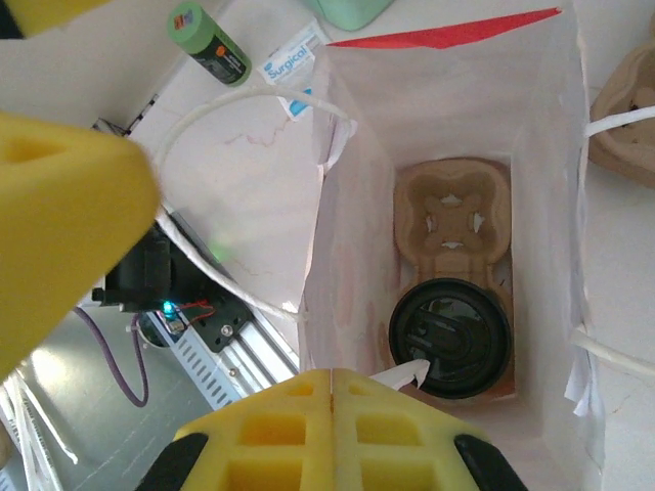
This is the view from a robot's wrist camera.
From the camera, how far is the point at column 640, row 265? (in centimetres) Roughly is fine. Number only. 36
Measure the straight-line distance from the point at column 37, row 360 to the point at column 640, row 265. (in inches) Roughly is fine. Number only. 31
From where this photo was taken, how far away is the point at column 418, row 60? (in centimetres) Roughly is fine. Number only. 21
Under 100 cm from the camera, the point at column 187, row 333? Yes.
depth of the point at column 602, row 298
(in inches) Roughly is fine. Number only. 14
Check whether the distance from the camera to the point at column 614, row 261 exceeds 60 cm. No.
